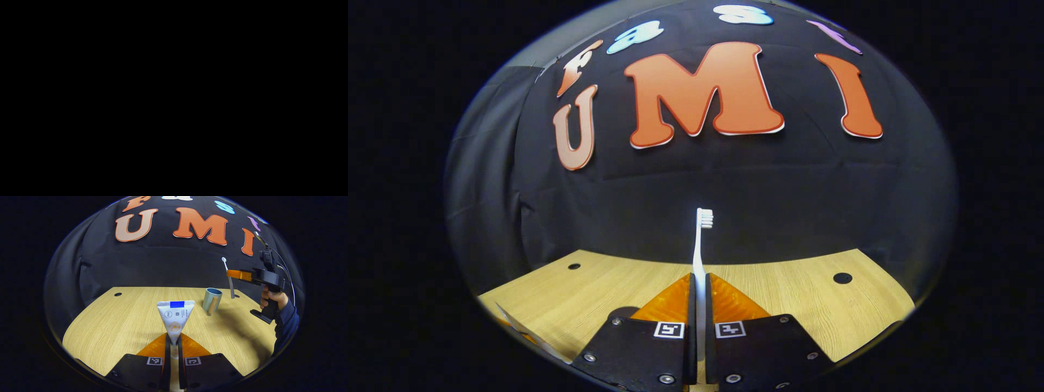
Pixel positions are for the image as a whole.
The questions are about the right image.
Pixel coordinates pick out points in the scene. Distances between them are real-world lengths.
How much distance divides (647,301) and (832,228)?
50.9 centimetres

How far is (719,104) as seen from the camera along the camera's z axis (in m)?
0.312

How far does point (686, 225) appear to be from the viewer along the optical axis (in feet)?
1.461

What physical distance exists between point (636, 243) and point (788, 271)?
45.6 centimetres

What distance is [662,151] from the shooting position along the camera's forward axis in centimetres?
38.1

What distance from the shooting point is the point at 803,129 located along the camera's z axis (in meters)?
0.291

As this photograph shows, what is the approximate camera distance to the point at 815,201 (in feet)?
1.132

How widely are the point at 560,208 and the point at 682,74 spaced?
72.0 cm

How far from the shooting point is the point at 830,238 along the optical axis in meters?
0.367

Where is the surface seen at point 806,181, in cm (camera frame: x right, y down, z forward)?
(24.1, -4.8, 33.4)

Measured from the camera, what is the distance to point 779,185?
0.353 metres

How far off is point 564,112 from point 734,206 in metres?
0.679

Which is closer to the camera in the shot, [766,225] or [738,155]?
[738,155]

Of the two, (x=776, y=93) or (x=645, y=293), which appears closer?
(x=776, y=93)

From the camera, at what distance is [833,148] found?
0.285 m

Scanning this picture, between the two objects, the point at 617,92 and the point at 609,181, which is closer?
the point at 617,92

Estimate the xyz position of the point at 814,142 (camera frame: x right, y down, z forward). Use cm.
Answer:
(25.2, -14.2, 29.5)

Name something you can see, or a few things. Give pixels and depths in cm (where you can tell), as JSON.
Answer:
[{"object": "toothbrush", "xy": [698, 256]}, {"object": "desktop", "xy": [810, 310], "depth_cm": 21.9}]
